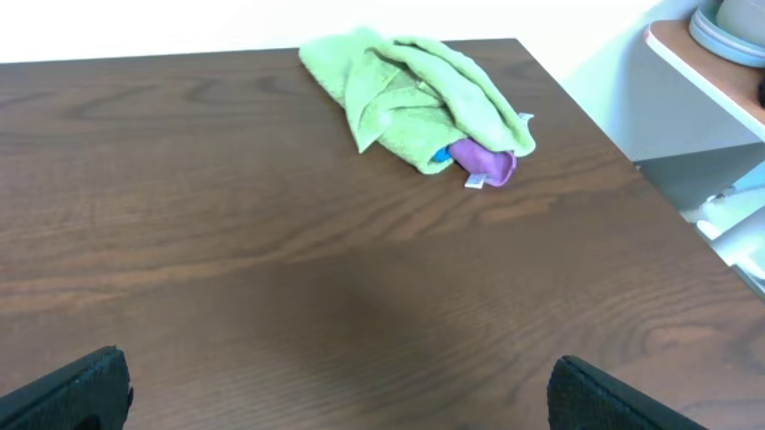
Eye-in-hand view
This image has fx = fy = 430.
Input: is the small white tag near 477,179 more right than the gripper fingers
Reply YES or NO.
Output: YES
Input: What distance is the small white tag near 477,179 from the camera at?
Output: 49.5 centimeters
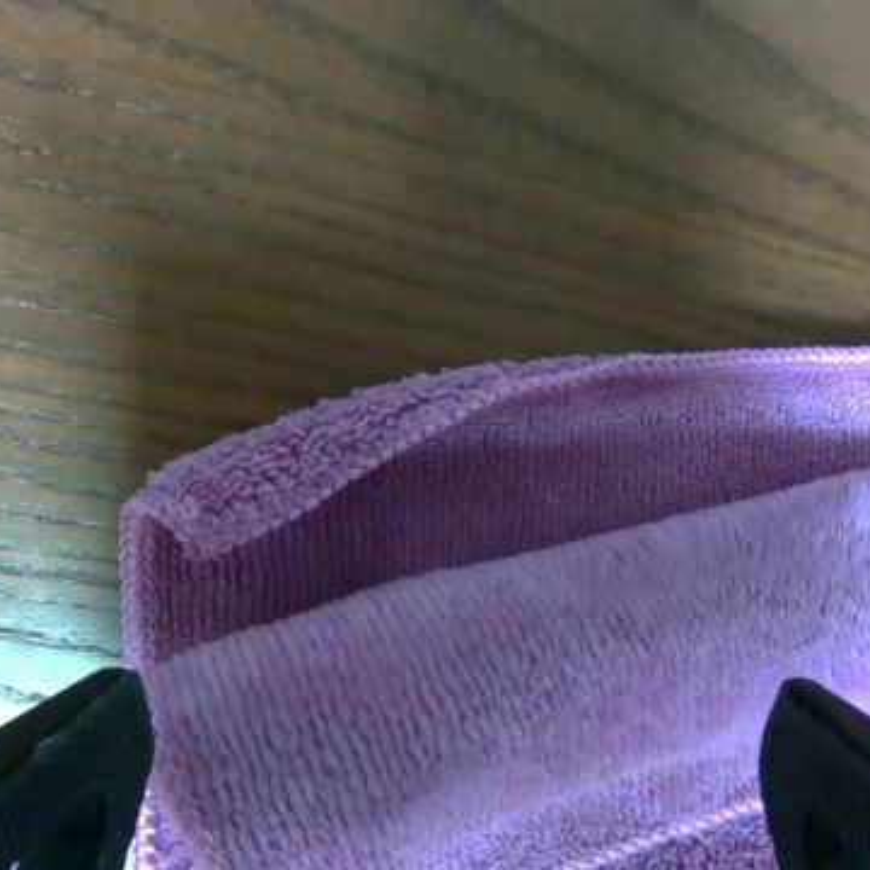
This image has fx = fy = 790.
Input: What distance is the purple cloth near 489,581 from the camera at?
Output: 12.4 centimeters
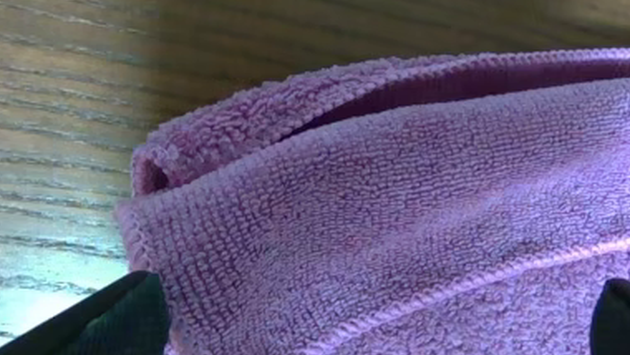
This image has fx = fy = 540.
Input: What distance is the purple cloth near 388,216 from the camera at?
Output: 12.4 centimeters
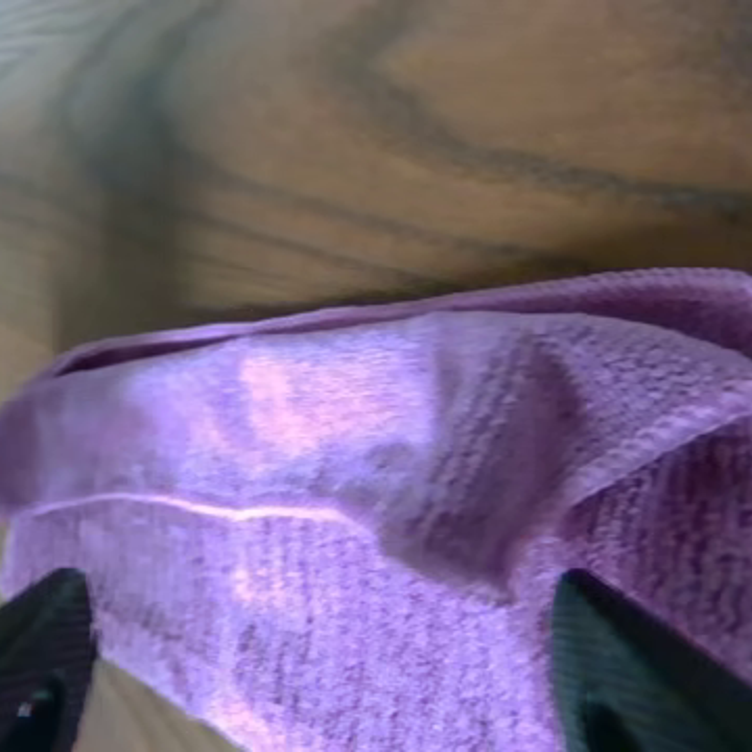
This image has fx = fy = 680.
Input: What distance is the purple cloth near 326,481 from the camera at?
Output: 16.3 centimeters
